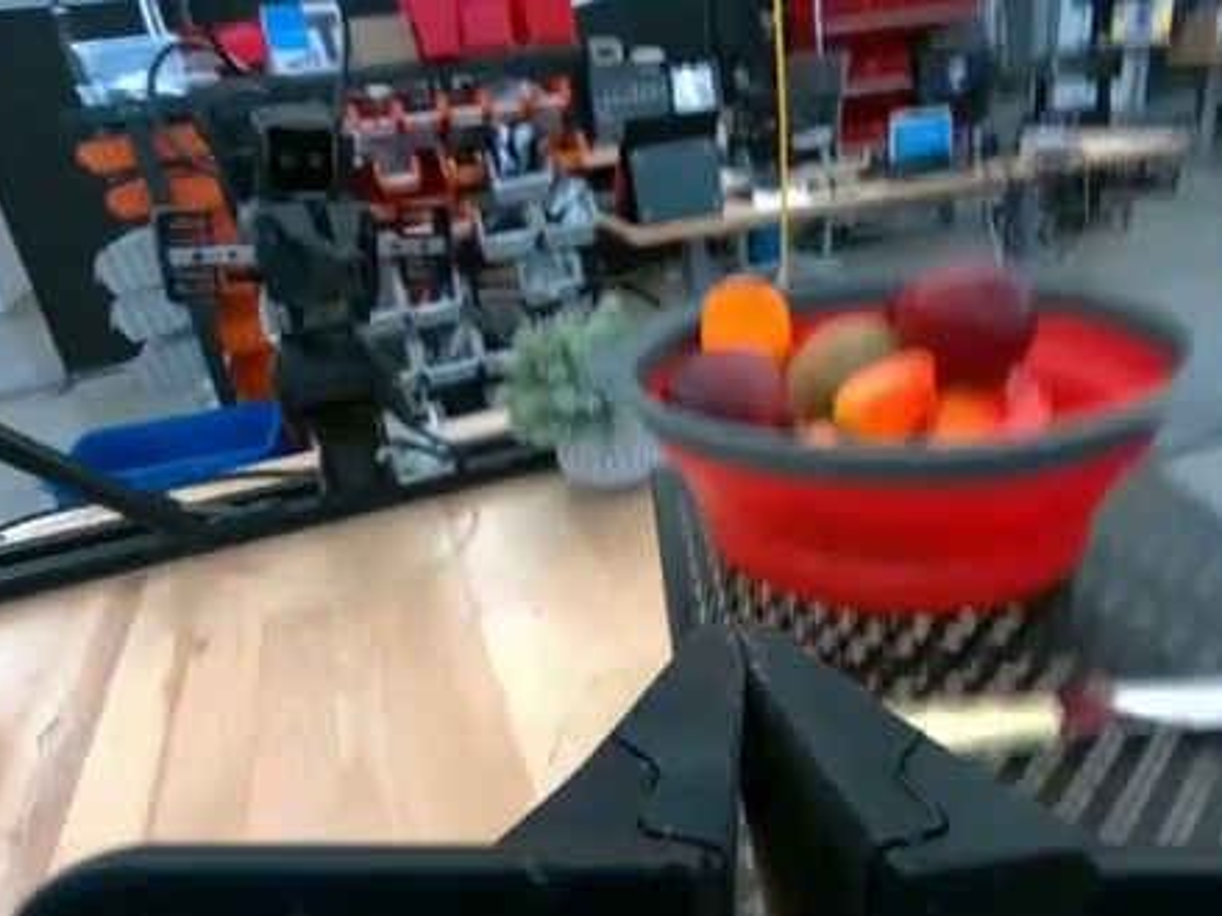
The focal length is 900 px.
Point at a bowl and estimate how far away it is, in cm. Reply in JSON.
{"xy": [889, 530], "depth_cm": 26.6}
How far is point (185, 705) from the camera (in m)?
0.546
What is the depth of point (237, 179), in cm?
60.6
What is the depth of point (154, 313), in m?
2.529
